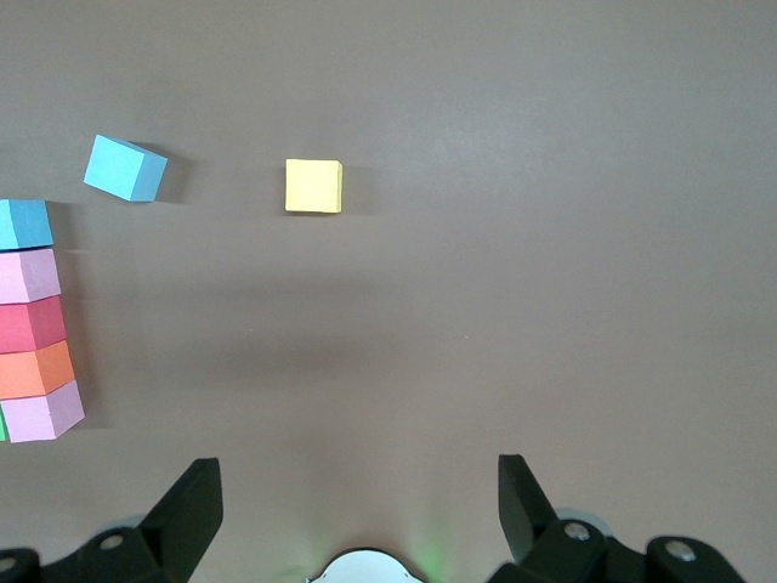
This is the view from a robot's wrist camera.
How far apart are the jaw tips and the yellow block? 44.4 cm
